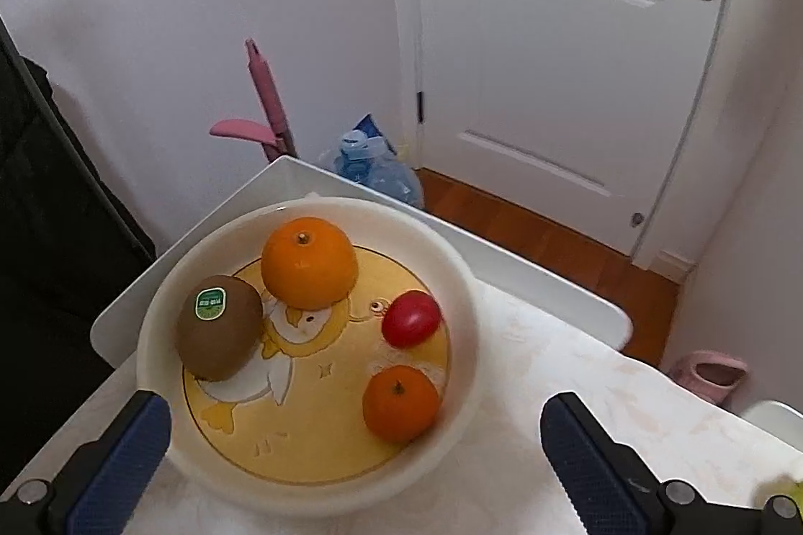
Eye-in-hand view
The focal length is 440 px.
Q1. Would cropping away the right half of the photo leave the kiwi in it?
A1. yes

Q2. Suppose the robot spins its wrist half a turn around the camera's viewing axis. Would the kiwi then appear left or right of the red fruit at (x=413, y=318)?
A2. right

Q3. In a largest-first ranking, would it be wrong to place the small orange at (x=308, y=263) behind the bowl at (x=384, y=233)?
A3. no

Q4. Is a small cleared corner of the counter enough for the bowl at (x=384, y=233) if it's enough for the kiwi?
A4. no

